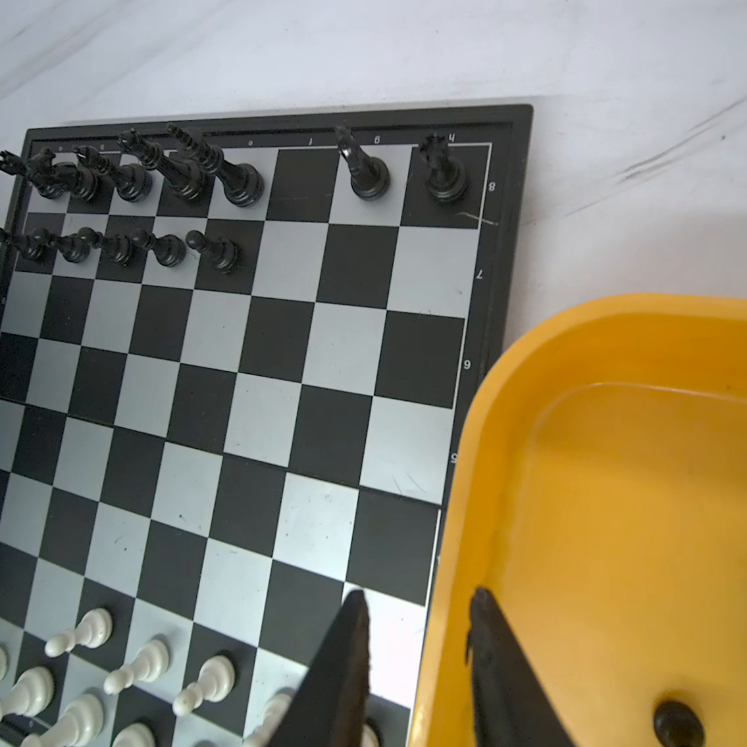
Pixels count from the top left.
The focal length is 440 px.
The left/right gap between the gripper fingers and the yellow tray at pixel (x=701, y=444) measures 0.109 m right.
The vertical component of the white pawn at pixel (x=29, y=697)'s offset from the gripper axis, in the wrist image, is 0.148 m down.
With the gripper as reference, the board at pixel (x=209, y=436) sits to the left.
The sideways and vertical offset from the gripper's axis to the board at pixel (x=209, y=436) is 0.096 m left and 0.038 m down.
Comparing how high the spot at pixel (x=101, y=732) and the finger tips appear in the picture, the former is lower.
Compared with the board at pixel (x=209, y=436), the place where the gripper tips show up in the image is lower.
